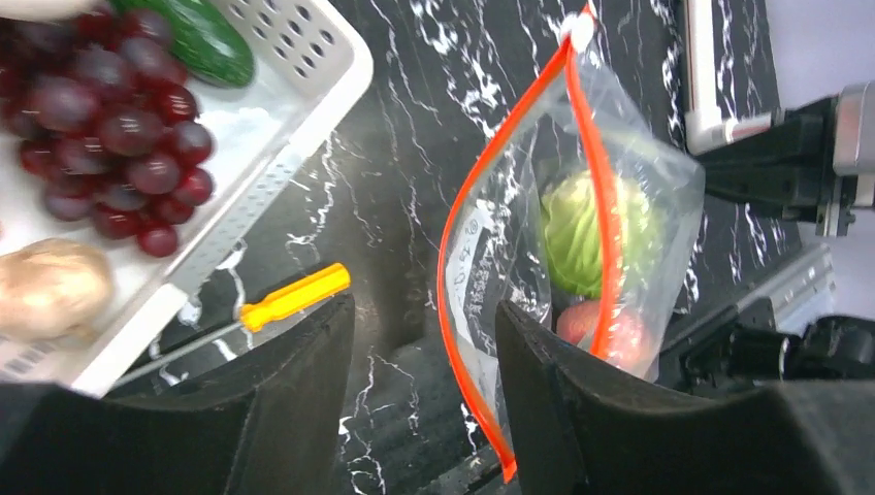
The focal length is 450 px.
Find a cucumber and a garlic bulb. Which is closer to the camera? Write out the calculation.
Cucumber: pixel (211, 48), depth ≈ 22.6 cm
Garlic bulb: pixel (56, 275), depth ≈ 18.8 cm
Depths: 18.8 < 22.6
Closer: garlic bulb
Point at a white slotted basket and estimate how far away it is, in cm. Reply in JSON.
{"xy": [271, 121], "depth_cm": 27.2}
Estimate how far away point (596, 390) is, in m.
0.072
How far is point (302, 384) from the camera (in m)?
0.089
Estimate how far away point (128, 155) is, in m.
0.181
